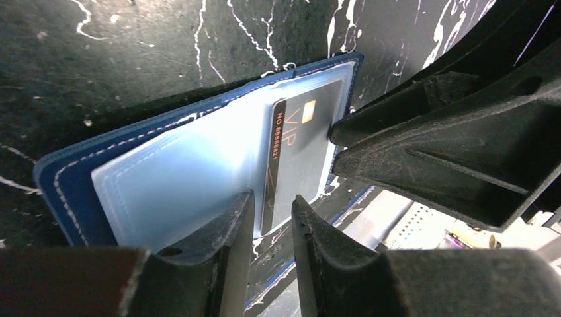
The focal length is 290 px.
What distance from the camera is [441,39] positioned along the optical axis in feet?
0.82

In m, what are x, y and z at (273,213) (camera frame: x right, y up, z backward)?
(-0.001, -0.031, -0.168)

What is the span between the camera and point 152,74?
86mm

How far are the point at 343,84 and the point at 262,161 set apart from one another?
2.58 inches

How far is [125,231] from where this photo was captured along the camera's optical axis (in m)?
0.09

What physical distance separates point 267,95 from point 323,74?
0.04m

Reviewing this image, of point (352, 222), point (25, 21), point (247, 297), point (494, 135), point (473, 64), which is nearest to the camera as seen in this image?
point (25, 21)

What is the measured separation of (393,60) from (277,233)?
0.15 m

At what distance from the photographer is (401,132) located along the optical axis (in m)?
0.12

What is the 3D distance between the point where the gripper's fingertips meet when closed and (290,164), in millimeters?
20

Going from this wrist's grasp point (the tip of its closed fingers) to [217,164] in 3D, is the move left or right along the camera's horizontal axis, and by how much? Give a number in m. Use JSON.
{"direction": "left", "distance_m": 0.021}

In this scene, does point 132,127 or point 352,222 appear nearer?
point 132,127

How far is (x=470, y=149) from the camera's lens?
0.404 feet

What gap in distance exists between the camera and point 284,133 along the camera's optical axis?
0.14m

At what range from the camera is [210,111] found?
10.3 cm

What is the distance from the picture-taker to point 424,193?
0.455 feet

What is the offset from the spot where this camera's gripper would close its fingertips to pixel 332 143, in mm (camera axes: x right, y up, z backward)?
(37, 28, -24)

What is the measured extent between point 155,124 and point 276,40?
58mm

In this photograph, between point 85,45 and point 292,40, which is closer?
point 85,45

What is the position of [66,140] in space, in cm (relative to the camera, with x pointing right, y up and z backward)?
(-5.8, 0.6, -7.9)

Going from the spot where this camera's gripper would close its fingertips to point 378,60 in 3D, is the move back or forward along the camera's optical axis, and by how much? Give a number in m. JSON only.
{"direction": "forward", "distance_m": 0.037}

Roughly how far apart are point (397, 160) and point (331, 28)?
0.07 m

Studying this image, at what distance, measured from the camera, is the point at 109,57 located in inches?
2.96

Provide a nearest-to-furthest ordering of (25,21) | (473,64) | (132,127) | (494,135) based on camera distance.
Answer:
(25,21) < (132,127) < (494,135) < (473,64)

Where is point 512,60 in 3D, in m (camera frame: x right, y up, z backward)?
(0.112, 0.048, -0.133)

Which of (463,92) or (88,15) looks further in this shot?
(463,92)

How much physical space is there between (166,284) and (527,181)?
0.463ft
